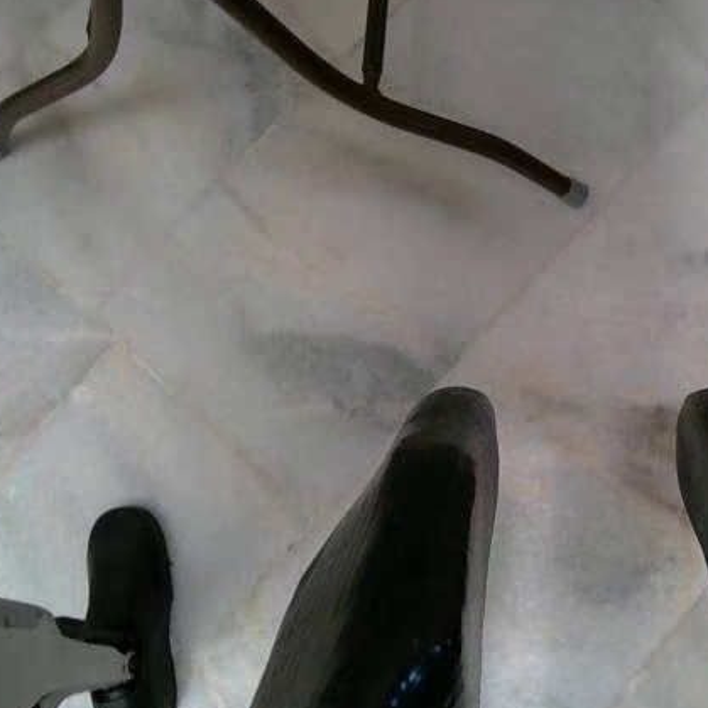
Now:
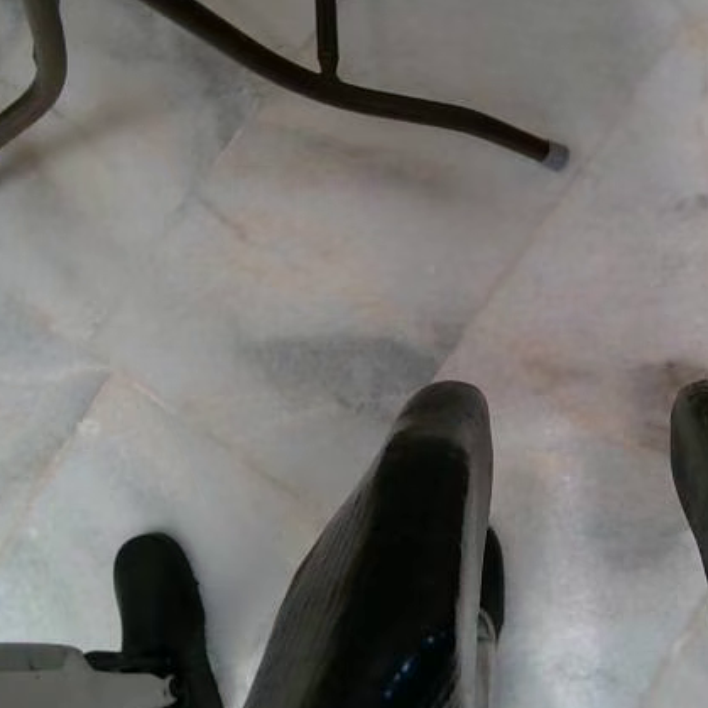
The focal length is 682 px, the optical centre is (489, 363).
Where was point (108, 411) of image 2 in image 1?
[104, 381]
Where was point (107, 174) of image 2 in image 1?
[136, 150]
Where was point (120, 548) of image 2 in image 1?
[98, 517]
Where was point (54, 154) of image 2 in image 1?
[87, 123]
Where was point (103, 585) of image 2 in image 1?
[74, 552]
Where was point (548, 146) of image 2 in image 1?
[569, 183]
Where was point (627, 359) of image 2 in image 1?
[619, 398]
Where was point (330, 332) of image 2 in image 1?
[334, 332]
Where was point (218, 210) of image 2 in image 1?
[241, 199]
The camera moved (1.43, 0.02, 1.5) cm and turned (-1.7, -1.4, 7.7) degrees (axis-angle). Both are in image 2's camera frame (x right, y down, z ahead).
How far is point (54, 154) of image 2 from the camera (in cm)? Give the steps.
In image 1: (87, 123)
Lens distortion: small
Corrected for the turn = (87, 123) rotated by (1.7, 1.4, -7.7) degrees = (76, 159)
Shift in x = 76 - 54 = 22 px
Pixels from centre = 76 - 489 = -413 px
Depth = (focal length * move right - pixels from centre * move ahead) / shift = (682 * 1.43 - (-413) * 1.5) / 22 = (975.26 - (-619.5)) / 22 = 1594.76 / 22 = 72.5 cm
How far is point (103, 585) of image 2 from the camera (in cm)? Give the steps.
In image 1: (74, 552)
Lens distortion: small
Corrected for the turn = (74, 552) rotated by (1.7, 1.4, -7.7) degrees = (127, 579)
Shift in x = 127 - 103 = 24 px
Pixels from centre = 127 - 489 = -362 px
Depth = (focal length * move right - pixels from centre * move ahead) / shift = (682 * 1.43 - (-362) * 1.5) / 24 = (975.26 - (-543)) / 24 = 1518.26 / 24 = 63.3 cm
